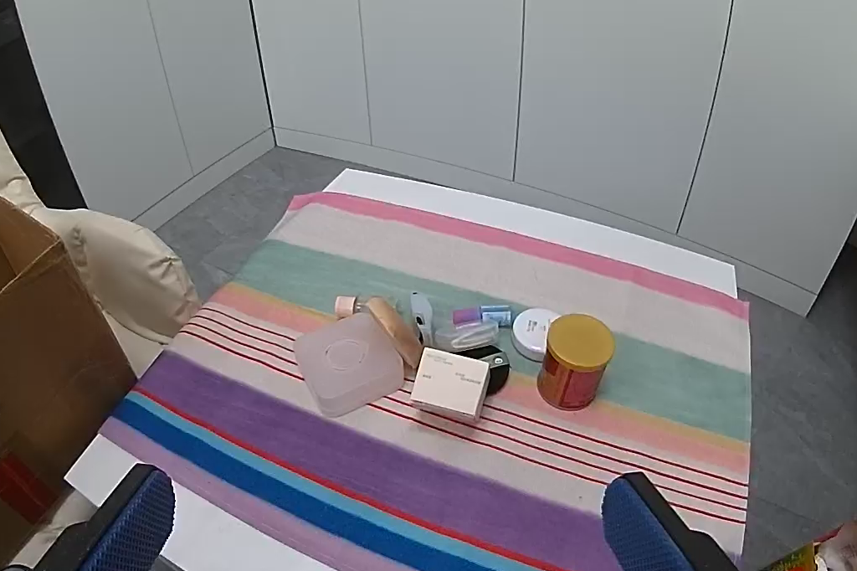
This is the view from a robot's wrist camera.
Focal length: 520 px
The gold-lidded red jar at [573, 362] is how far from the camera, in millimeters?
~374 millimeters
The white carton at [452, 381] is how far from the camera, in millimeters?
~378 millimeters
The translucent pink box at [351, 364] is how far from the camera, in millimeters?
~433 millimeters
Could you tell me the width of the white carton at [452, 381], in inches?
~2.2 inches
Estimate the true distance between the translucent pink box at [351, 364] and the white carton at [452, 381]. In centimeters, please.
~9.5 centimeters
